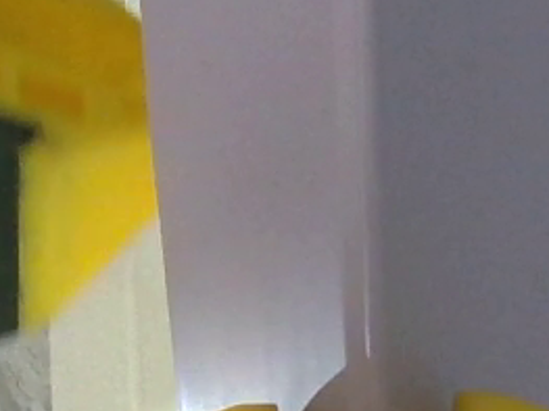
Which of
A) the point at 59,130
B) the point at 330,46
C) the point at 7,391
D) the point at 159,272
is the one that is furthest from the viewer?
the point at 7,391

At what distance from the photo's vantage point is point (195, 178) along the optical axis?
0.102 metres

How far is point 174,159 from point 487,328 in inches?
1.85

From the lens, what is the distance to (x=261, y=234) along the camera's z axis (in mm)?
96

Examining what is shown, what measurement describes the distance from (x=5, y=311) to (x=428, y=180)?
6.9cm

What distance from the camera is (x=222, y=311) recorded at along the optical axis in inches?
3.97

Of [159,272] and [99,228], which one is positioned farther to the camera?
[159,272]

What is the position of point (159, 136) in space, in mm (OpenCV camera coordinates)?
(-14, -9, 105)

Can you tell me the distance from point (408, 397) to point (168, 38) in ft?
0.172

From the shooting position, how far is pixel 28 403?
338 millimetres

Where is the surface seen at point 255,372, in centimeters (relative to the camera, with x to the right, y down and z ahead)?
(-0.2, 1.9, 9.8)

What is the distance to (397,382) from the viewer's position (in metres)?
0.090

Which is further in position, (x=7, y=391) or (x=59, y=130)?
(x=7, y=391)

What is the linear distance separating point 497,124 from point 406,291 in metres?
0.035

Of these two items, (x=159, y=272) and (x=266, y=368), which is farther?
(x=159, y=272)

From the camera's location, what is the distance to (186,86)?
0.102 meters

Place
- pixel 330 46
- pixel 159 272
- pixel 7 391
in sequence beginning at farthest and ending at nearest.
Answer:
1. pixel 7 391
2. pixel 159 272
3. pixel 330 46

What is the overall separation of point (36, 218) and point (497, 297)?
66 millimetres

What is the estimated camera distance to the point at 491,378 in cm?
11.0

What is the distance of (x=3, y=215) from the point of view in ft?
0.390

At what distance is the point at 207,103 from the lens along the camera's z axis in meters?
0.100

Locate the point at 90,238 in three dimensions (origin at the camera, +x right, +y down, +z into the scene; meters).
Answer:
(-0.028, 0.005, 0.132)

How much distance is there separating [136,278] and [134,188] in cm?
16.9
